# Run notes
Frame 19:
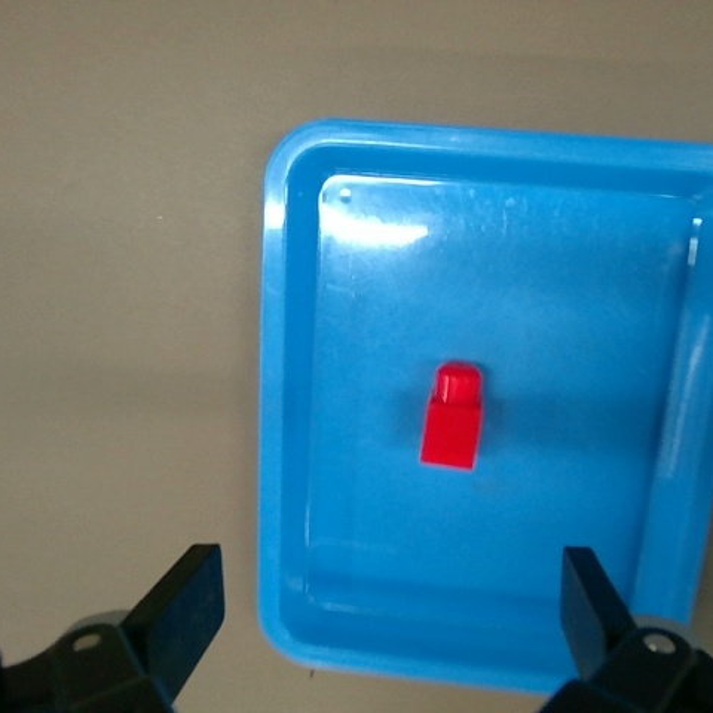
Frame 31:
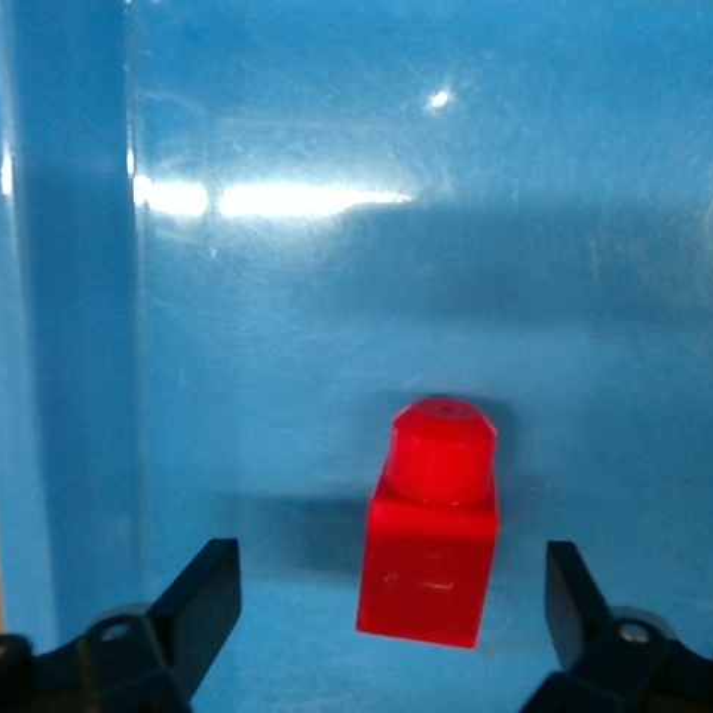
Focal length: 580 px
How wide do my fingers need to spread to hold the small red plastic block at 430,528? 1.2 inches.
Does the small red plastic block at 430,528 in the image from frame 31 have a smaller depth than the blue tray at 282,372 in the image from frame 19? Yes.
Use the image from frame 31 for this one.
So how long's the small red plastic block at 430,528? 2.4 inches.
